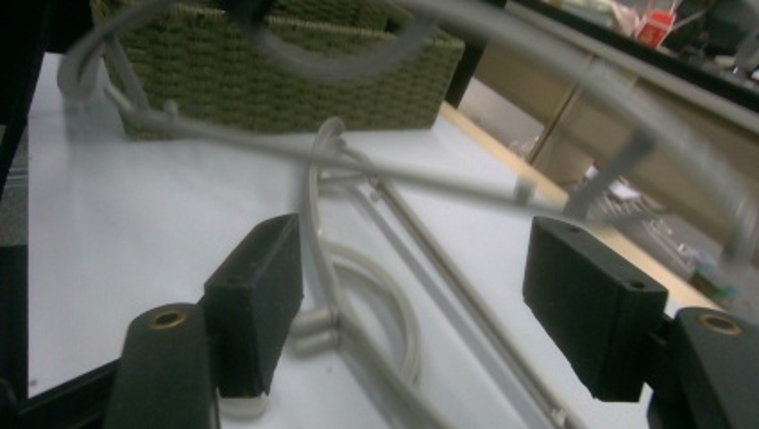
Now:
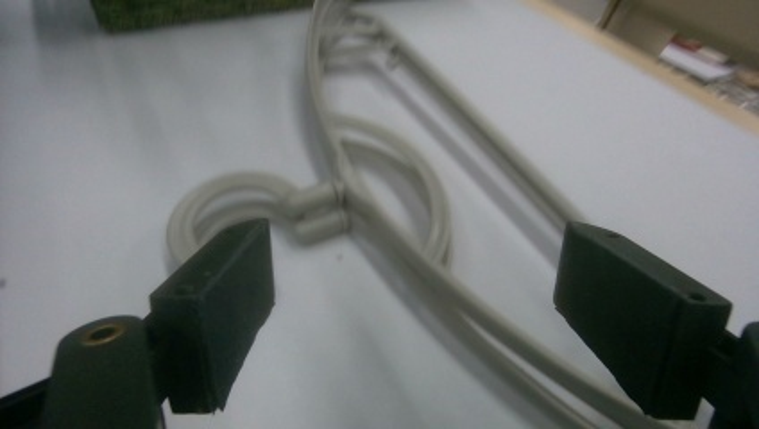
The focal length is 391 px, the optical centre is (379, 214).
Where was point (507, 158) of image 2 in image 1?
[463, 287]
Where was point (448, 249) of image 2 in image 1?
[417, 368]
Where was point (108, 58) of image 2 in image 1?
[131, 164]
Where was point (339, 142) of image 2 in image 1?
[332, 266]
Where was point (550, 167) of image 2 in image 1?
[496, 296]
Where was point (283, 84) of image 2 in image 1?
[283, 204]
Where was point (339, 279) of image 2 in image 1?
[329, 391]
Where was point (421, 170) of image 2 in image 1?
[397, 296]
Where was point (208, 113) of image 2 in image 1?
[219, 226]
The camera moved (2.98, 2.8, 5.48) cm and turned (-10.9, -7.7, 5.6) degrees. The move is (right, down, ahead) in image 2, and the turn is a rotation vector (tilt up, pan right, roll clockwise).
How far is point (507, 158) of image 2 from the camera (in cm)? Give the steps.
Same point in image 1: (463, 287)
Lens distortion: small
Corrected for the turn = (463, 287) rotated by (10.9, 7.7, -5.6) degrees = (522, 202)
Parallax in y = 202 - 158 = 44 px
Pixels from centre = 202 - 214 = -12 px
Depth = (focal length * move down - pixels from centre * move ahead) / parallax = (391 * 2.8 - (-12) * 5.48) / 44 = (1094.8 - (-65.76)) / 44 = 1160.56 / 44 = 26.4 cm
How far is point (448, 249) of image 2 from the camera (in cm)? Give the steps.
Same point in image 1: (417, 368)
Lens distortion: small
Corrected for the turn = (417, 368) rotated by (10.9, 7.7, -5.6) degrees = (479, 283)
Parallax in y = 283 - 249 = 34 px
Pixels from centre = 283 - 214 = 69 px
Depth = (focal length * move down - pixels from centre * move ahead) / parallax = (391 * 2.8 - 69 * 5.48) / 34 = (1094.8 - 378.12) / 34 = 716.68 / 34 = 21.1 cm
